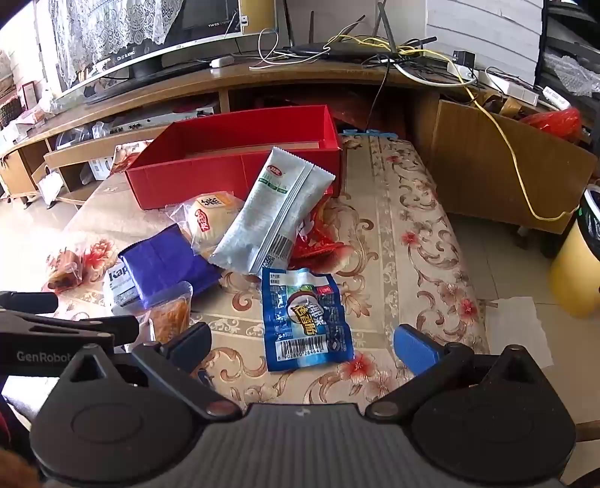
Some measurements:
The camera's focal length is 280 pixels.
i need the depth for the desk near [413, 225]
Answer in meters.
0.305 meters.
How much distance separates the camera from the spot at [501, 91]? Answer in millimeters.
It's roughly 398 millimeters from the lens.
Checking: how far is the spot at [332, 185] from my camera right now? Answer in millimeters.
Roughly 328 millimeters from the viewpoint.
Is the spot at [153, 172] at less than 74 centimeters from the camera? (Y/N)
Y
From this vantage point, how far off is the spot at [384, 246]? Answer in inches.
Its depth is about 11.3 inches.
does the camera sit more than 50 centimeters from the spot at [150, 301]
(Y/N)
N
